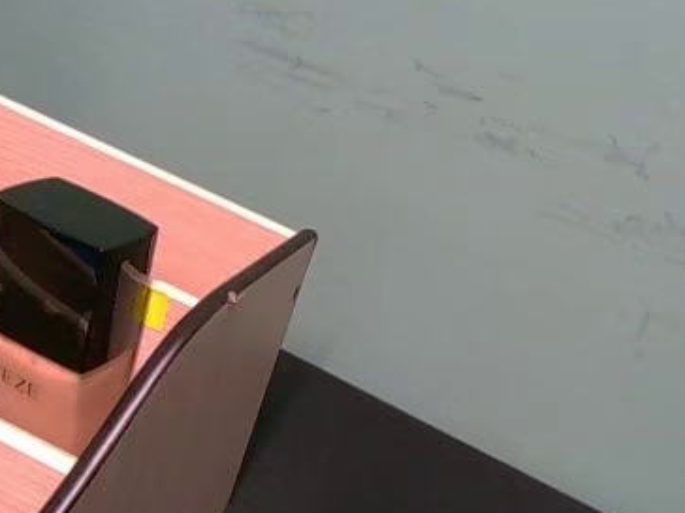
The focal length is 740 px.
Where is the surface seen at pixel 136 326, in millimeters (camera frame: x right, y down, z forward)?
(-61, 21, 227)

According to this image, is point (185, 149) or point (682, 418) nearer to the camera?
point (682, 418)

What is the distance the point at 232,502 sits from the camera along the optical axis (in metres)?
0.327

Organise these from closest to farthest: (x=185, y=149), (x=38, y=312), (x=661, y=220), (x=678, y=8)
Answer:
(x=38, y=312) → (x=678, y=8) → (x=661, y=220) → (x=185, y=149)

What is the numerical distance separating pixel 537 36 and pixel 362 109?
0.330 ft

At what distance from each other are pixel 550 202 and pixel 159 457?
0.838ft

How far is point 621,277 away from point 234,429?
0.224 meters

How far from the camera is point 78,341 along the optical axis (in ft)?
0.677

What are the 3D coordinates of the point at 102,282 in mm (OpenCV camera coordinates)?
(-63, 7, 201)

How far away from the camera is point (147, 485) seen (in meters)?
0.210

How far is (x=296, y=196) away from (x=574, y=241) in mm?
162

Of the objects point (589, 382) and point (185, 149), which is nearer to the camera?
point (589, 382)

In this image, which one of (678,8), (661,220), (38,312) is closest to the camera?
(38,312)

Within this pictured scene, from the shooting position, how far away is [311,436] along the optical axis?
0.386 metres

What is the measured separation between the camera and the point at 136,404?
181mm

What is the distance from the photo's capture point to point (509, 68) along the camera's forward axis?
37.8cm

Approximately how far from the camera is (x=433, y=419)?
1.468 ft

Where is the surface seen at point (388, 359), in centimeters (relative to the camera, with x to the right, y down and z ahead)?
(2.8, 6.3, 45.0)

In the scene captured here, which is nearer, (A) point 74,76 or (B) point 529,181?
(B) point 529,181

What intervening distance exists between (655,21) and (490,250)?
5.54 inches

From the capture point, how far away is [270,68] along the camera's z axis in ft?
1.404

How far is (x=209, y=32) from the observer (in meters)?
0.436

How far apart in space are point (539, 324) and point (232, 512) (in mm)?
195
